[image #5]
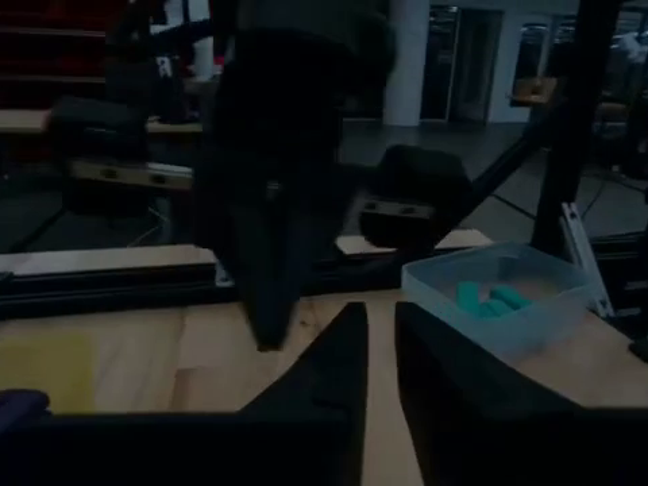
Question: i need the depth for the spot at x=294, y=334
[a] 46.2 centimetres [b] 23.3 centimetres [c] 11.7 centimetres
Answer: a

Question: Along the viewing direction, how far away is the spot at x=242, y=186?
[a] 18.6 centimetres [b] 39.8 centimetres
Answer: a

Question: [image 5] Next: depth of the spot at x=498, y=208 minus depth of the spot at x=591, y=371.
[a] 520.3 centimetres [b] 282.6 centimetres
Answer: b

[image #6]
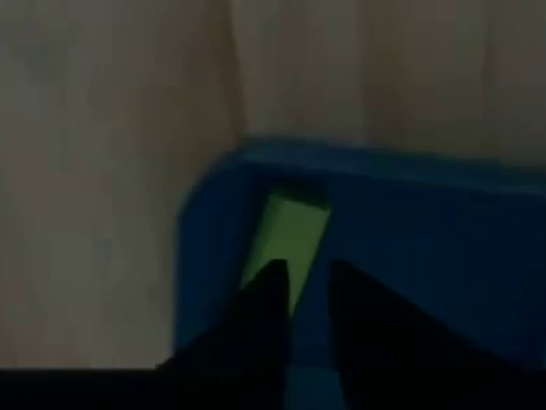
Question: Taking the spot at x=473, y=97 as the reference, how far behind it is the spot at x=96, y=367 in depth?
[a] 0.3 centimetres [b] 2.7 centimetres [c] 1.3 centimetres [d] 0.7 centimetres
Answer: b

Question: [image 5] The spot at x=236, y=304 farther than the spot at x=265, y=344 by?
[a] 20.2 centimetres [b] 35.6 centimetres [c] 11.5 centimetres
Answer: b

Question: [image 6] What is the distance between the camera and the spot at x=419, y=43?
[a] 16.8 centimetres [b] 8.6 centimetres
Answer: a

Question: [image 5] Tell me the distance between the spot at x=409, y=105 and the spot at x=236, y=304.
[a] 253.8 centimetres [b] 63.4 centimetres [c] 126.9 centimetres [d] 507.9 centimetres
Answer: d

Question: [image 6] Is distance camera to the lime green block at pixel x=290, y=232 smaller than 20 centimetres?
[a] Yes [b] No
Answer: a

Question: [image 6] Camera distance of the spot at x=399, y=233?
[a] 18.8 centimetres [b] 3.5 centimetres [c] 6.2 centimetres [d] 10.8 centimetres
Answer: a

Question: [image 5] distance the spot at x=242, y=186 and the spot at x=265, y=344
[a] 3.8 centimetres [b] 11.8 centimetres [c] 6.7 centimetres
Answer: c

